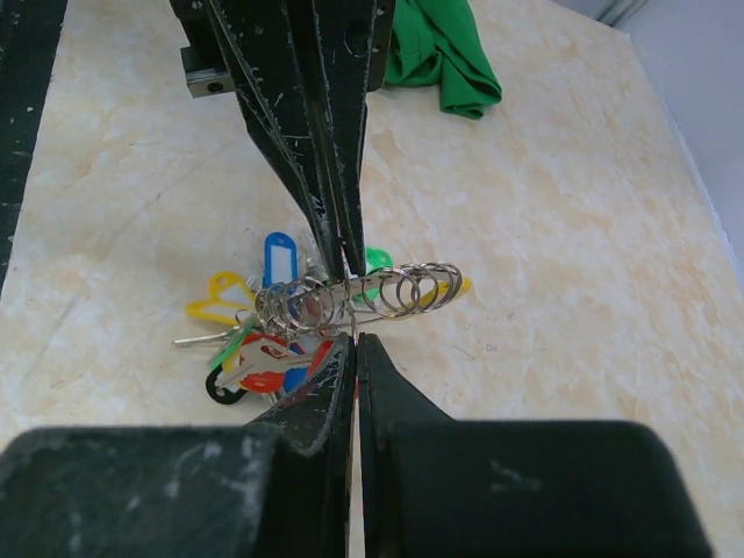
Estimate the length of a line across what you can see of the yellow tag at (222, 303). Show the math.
True size ≈ 3.3 cm
Edges: (207, 319), (245, 281)
Size in the image = sqrt((245 - 207)^2 + (319 - 281)^2) = 54 px
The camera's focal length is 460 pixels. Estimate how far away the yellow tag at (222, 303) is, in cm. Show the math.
Distance from the camera = focal length * true size / size in the image = 460 * 3.3 / 54 = 28.1 cm
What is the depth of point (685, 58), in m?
0.63
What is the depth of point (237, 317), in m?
0.28
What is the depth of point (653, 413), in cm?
39.7
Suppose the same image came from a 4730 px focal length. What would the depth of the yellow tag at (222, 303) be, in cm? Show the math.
Distance from the camera = focal length * true size / size in the image = 4730 * 3.3 / 54 = 289.1 cm
